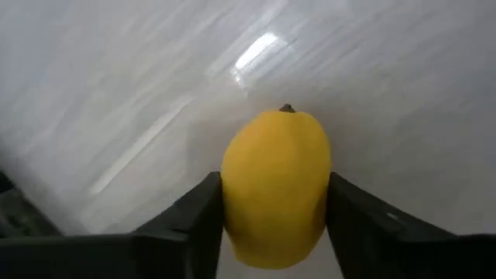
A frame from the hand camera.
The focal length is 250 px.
- Give a pixel on the yellow lemon, and its distance along the optical axis in centimeters. If it isn't there, say "missing".
- column 275, row 185, 8.7 cm
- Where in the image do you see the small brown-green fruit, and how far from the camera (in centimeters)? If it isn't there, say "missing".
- missing
- How big is the gap between the gripper tips and the fruit? If it isn't there, say "missing".
- Something like 2.5 cm.
